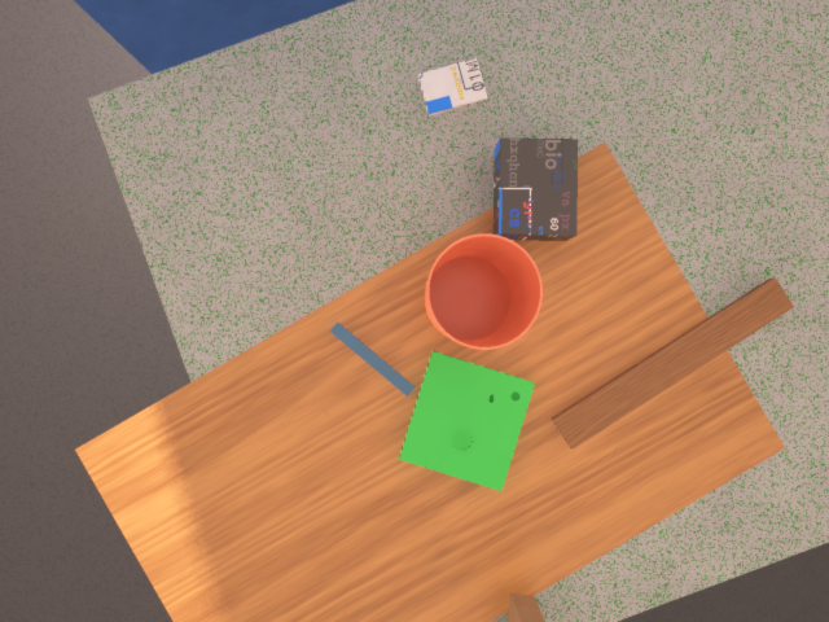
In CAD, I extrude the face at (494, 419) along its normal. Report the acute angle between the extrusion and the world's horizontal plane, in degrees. 90 deg
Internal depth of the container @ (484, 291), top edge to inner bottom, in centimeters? 11 centimeters
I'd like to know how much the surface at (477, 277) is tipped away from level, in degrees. 0 deg
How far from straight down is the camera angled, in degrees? 1 deg
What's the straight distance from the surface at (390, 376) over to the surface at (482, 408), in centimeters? 8 centimeters
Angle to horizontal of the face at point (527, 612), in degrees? 90 deg
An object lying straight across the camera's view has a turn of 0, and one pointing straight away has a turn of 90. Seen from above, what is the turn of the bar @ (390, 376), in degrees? 40 deg
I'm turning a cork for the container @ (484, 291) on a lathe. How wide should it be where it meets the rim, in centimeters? 7 centimeters
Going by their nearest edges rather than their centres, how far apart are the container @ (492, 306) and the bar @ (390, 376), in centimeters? 5 centimeters
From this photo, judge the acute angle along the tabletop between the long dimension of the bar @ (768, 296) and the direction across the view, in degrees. 32 deg
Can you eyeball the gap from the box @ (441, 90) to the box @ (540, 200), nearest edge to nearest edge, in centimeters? 4 centimeters
